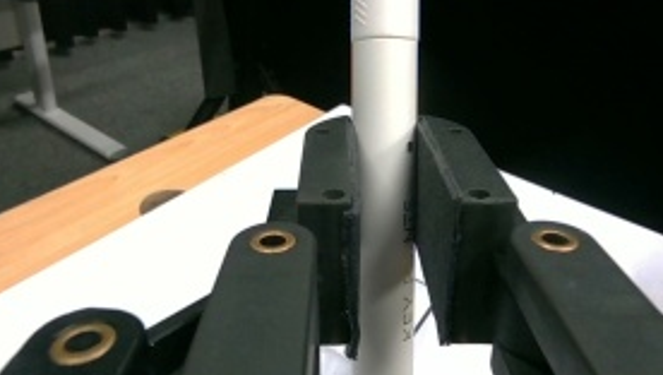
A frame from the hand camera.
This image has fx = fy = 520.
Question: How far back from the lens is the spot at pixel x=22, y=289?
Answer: Approx. 34.1 cm.

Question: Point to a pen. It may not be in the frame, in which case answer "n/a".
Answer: x=383, y=138

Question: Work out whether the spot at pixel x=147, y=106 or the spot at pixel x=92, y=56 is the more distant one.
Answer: The spot at pixel x=92, y=56.

